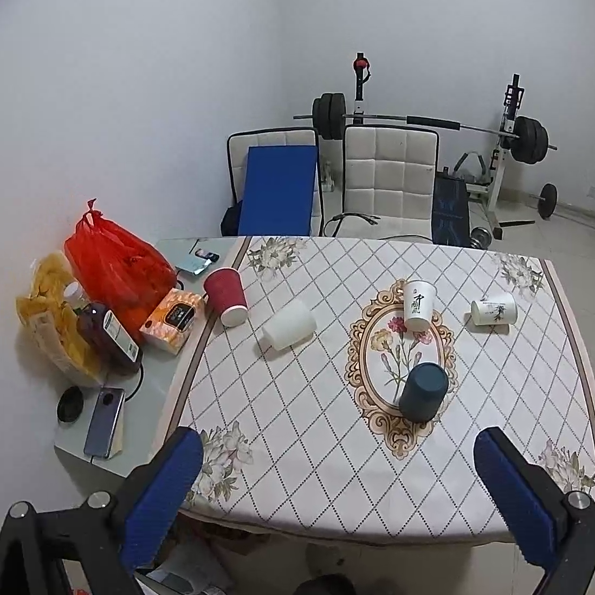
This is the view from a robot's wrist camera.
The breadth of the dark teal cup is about 6.7 cm.
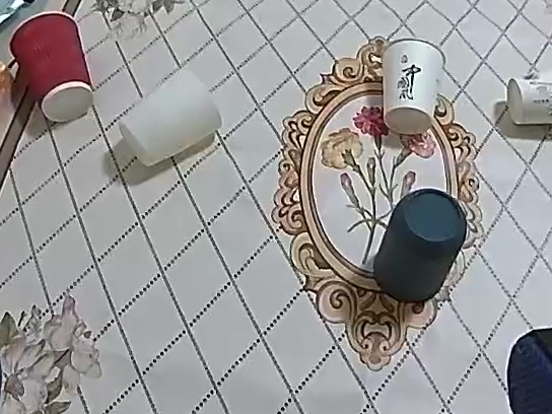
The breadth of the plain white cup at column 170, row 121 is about 6.7 cm.
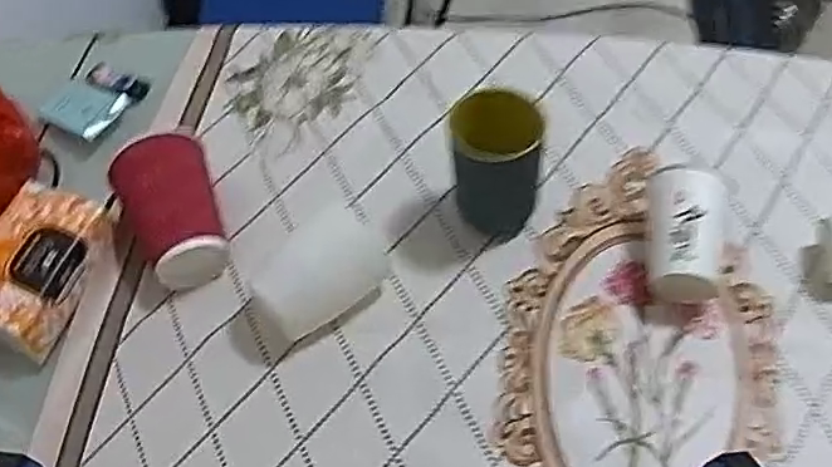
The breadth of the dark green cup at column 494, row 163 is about 6.5 cm.
